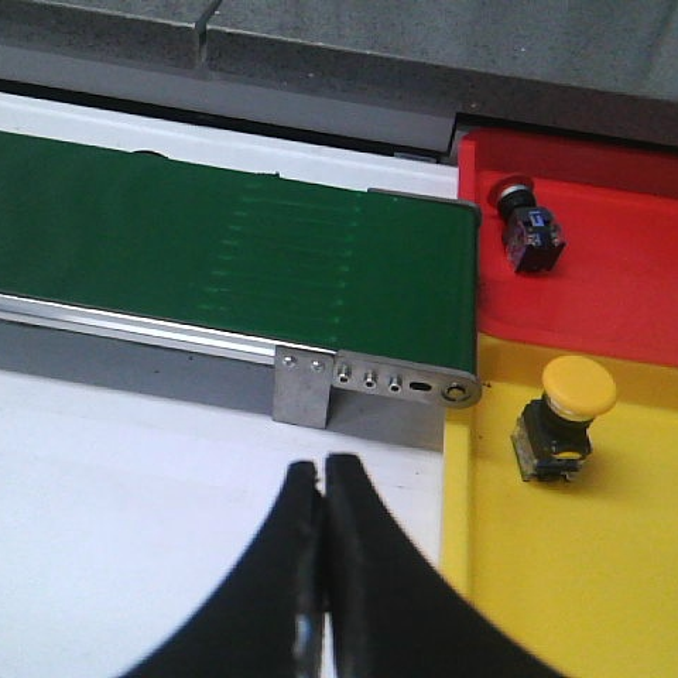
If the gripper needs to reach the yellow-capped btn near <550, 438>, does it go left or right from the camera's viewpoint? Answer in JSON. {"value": "right"}
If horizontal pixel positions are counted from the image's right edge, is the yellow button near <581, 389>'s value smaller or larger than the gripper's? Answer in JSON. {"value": "smaller"}
